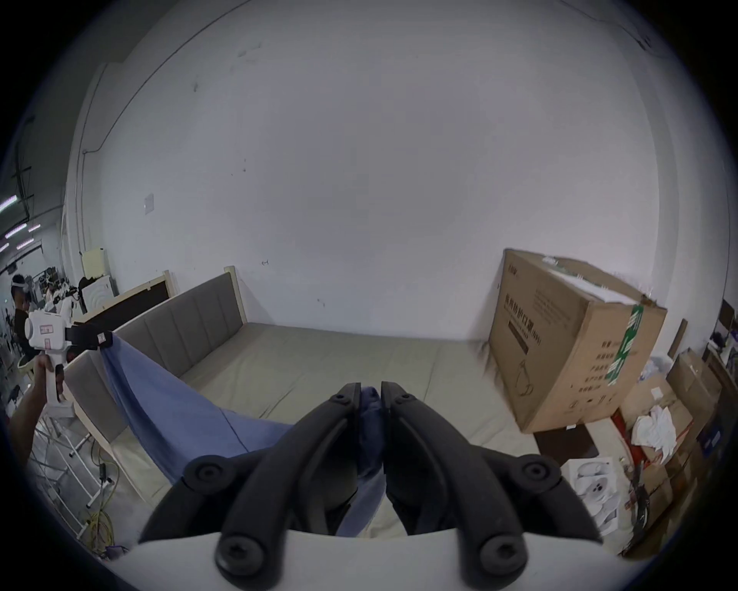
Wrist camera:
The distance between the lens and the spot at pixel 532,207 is 761mm.
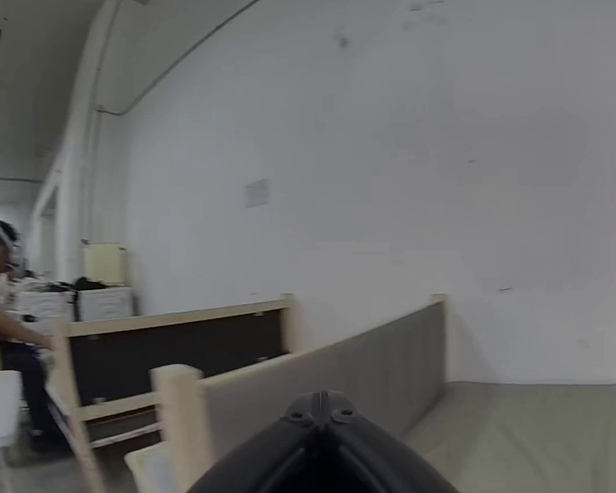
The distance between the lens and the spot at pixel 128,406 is 1020mm.
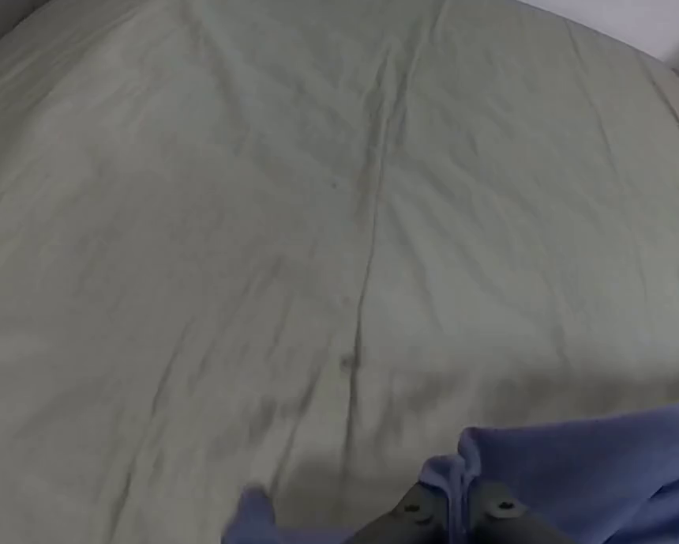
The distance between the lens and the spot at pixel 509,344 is 293mm.
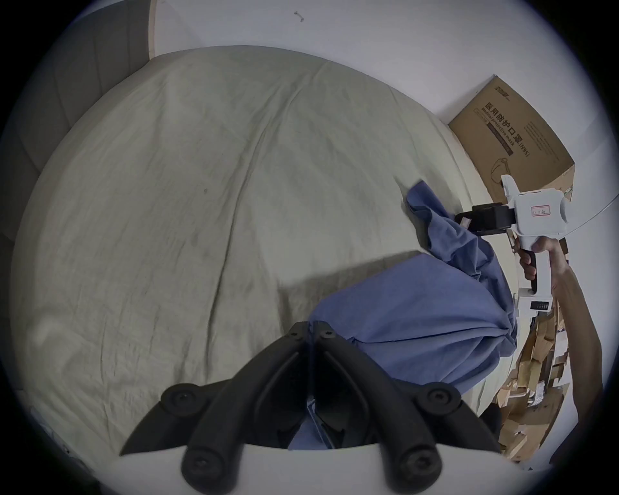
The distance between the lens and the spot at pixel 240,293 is 134mm.
